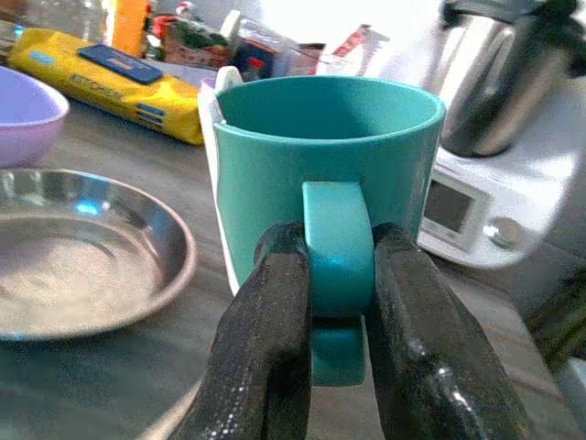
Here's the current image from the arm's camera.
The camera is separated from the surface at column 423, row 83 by 509 mm.
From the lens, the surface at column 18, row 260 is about 225 mm away.
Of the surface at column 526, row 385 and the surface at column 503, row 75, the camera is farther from the surface at column 503, row 75.
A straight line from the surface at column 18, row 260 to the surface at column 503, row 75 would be 458 mm long.
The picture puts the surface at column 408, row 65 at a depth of 515 mm.
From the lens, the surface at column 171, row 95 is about 463 mm away.
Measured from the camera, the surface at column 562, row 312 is 667 mm away.
